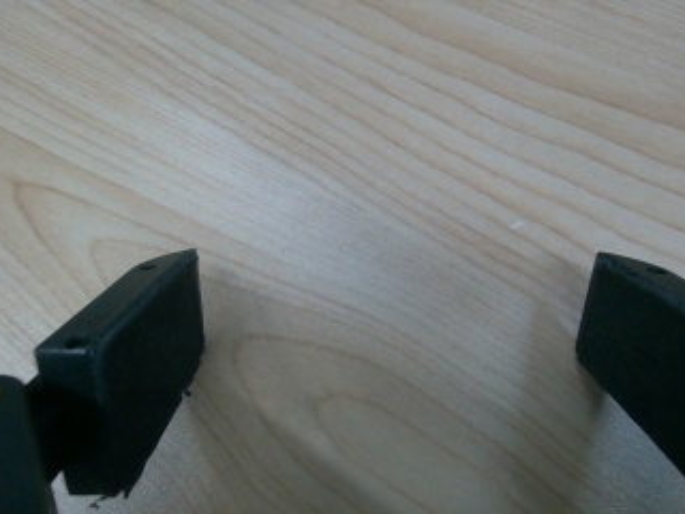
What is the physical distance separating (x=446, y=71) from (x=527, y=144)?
0.113 feet

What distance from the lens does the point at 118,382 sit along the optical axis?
0.204ft

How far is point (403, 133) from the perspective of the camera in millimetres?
130

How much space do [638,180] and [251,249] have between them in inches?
4.04

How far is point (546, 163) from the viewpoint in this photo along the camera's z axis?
12.5 centimetres

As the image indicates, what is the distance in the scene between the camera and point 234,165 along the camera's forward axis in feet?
0.41

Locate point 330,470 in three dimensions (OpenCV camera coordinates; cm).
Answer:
(-0.2, 4.2, 9.0)

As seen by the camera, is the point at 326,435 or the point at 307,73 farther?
the point at 307,73

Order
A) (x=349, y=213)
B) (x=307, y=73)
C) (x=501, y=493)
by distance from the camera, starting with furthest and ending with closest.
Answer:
(x=307, y=73) > (x=349, y=213) > (x=501, y=493)

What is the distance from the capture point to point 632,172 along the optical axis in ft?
0.40

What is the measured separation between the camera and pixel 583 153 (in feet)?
0.41

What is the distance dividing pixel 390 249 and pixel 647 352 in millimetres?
57

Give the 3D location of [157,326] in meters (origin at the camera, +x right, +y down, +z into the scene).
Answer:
(-0.029, 0.011, 0.072)

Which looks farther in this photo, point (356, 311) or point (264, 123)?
point (264, 123)

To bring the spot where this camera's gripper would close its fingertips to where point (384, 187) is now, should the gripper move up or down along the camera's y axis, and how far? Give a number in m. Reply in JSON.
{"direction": "up", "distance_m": 0.027}

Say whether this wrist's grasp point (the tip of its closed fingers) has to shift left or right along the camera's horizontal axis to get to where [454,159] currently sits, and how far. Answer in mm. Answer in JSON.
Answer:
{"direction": "right", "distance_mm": 21}

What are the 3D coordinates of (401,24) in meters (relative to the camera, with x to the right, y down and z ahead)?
(0.019, -0.076, 0.151)

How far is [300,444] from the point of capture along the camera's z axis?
3.65 inches

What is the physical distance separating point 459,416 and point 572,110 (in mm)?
95

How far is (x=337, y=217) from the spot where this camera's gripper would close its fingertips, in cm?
2.2

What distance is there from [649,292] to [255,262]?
0.08 meters

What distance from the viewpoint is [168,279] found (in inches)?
3.02

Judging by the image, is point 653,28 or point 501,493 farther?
point 653,28

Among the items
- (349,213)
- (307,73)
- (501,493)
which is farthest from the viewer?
(307,73)

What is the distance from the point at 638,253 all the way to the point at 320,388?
8.3 centimetres

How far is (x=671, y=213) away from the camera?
11.7cm

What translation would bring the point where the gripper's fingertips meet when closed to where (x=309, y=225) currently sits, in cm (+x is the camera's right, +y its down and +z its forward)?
(-1.7, -1.6, 0.4)
